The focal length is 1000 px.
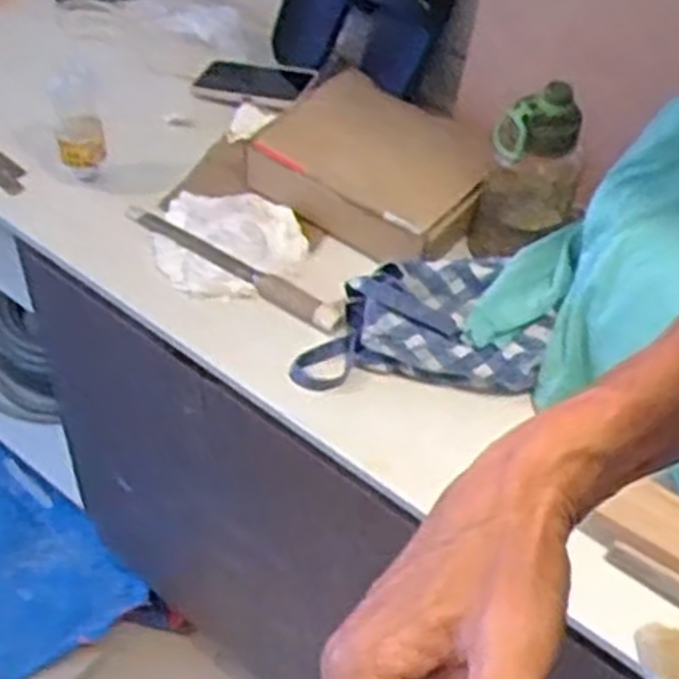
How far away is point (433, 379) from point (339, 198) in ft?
0.97

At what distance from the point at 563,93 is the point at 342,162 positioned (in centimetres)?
29.4

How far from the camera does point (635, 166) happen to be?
3.415ft

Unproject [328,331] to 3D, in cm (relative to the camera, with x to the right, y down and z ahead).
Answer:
(-1.3, -0.9, 116.4)

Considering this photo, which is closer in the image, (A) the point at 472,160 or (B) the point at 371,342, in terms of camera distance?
(B) the point at 371,342

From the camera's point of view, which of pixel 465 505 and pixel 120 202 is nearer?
pixel 465 505

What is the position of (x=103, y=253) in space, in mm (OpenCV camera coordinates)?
(-284, -104, 1205)

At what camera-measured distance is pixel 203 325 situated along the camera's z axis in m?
1.16

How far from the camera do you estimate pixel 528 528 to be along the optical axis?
0.32 m

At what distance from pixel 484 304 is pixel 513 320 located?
37mm

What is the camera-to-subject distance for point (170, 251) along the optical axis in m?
1.23

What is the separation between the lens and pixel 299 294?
1170 mm

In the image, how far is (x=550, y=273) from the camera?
1.11m

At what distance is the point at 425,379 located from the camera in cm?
109.8

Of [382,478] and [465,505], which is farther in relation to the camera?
[382,478]

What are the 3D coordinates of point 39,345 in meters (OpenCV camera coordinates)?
(-0.612, 0.013, 2.047)

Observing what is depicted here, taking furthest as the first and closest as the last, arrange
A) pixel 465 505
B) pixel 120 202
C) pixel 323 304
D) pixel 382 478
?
pixel 120 202
pixel 323 304
pixel 382 478
pixel 465 505

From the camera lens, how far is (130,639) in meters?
1.86

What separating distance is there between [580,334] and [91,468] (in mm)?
1020

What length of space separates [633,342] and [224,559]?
0.78 meters

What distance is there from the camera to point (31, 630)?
6.244ft

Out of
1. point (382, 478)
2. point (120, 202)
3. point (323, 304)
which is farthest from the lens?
point (120, 202)

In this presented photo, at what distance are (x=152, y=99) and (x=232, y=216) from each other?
0.907 feet
